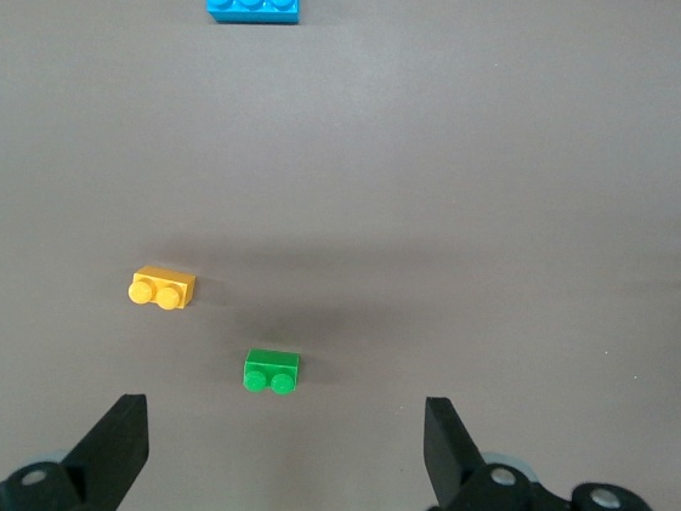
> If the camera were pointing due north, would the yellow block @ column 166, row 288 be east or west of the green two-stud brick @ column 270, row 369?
west
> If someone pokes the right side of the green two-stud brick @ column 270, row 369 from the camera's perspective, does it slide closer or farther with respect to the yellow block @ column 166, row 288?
closer
